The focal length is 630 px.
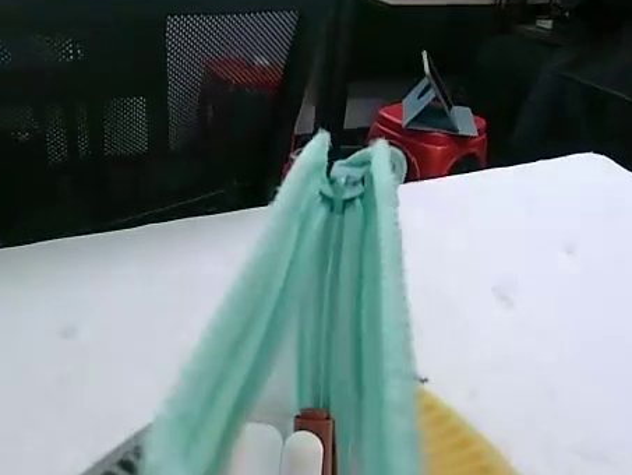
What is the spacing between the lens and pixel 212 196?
74.8 cm

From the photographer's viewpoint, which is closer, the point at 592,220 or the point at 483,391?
the point at 483,391

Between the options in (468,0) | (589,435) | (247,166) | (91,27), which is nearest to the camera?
(589,435)

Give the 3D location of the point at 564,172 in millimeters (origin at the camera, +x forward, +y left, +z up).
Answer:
(749, -282, 73)

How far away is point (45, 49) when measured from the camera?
541 mm

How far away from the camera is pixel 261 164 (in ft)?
2.491

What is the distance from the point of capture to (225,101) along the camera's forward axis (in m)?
0.684

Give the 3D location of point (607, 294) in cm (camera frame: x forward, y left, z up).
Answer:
(52.6, -23.4, -4.6)

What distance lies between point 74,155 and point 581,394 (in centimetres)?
49.6

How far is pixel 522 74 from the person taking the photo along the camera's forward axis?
2.035m

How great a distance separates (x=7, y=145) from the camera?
57.8 centimetres

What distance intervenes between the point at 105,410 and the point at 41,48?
1.132 feet

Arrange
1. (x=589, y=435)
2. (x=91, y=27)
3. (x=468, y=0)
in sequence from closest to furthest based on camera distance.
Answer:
(x=589, y=435) → (x=91, y=27) → (x=468, y=0)

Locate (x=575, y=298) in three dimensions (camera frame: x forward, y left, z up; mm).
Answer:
(513, -204, -49)

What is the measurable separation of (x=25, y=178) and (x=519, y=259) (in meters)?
0.469

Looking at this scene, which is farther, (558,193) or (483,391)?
(558,193)

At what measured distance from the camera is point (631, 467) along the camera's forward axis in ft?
1.181

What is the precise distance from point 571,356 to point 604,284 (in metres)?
0.122

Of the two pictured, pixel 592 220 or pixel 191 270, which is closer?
pixel 191 270

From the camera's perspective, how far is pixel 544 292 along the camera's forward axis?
1.692ft

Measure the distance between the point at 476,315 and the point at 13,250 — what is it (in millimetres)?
355

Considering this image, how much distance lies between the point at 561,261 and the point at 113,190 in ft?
1.467

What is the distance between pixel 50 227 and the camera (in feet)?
2.120
